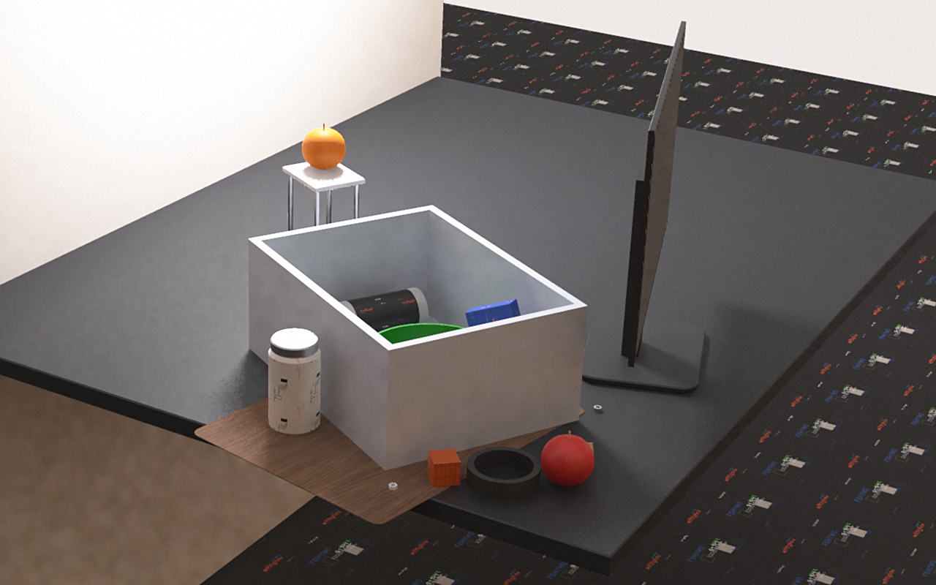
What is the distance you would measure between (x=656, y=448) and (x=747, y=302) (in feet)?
1.717

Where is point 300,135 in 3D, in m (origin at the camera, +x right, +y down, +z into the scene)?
(-0.317, -0.297, 3.440)

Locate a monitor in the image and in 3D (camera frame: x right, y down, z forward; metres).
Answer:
(660, 341), at (0.284, 0.072, 2.680)

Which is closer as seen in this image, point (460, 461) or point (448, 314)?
point (460, 461)

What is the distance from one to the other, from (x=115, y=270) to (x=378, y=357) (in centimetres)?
74.2

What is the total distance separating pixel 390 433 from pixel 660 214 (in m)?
0.563

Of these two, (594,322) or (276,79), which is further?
(276,79)

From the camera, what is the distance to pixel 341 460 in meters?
2.332

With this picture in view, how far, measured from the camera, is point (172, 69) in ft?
9.984

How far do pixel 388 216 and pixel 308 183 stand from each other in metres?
0.147

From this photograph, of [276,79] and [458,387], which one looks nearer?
[458,387]

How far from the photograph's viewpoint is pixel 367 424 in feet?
7.651

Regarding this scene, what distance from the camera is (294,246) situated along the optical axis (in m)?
2.582

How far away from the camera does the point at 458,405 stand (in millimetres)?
2337

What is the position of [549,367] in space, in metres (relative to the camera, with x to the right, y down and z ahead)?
(0.107, 0.099, 2.397)

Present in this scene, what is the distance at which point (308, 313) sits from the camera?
2423mm

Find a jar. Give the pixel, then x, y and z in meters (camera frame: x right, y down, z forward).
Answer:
(294, 382), at (-0.224, 0.116, 2.347)

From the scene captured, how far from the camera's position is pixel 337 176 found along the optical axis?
2744 millimetres

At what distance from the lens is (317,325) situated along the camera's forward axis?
240.7 cm
